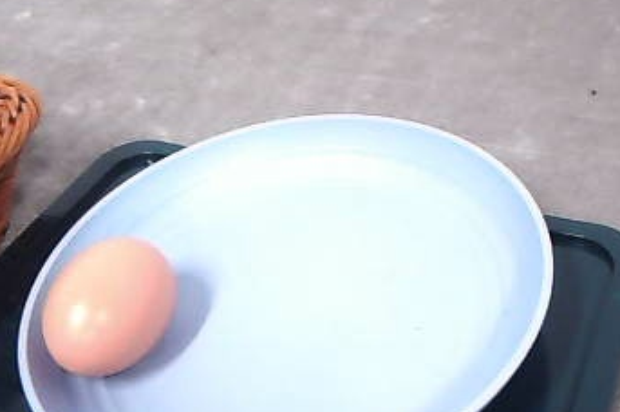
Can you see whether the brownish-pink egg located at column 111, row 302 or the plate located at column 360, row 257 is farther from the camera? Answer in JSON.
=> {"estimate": "plate"}
